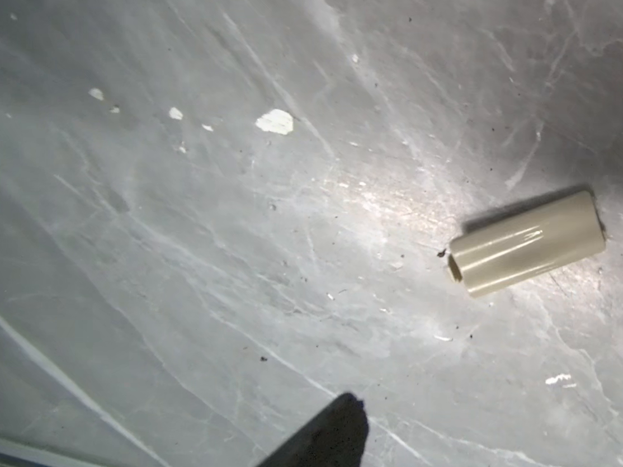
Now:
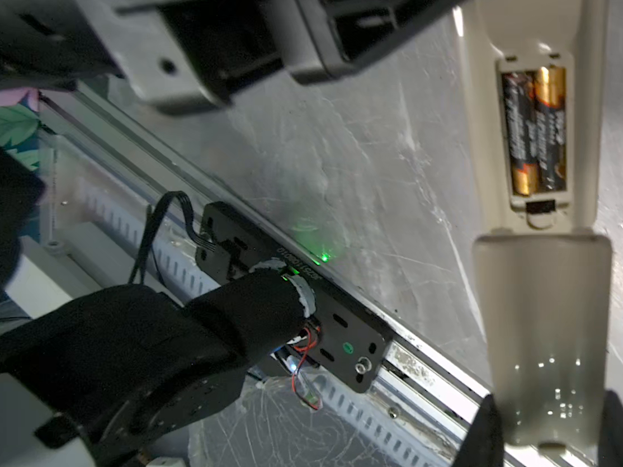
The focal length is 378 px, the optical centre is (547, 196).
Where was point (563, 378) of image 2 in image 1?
moved
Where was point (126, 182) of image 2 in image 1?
out of view
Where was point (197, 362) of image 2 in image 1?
moved
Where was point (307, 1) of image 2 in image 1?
moved
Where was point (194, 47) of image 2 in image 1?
moved
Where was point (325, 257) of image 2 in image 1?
out of view
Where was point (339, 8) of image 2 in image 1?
moved
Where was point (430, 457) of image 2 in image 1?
out of view
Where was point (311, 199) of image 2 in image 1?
out of view
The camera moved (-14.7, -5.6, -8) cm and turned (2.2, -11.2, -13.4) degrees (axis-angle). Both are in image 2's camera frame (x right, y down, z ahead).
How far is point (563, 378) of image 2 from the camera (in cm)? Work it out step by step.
In image 1: it moved, so can't triangulate
Estimated depth ≈ 8.2 cm
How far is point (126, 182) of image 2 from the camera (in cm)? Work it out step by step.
In image 1: out of view, so can't triangulate
Estimated depth ≈ 36.2 cm
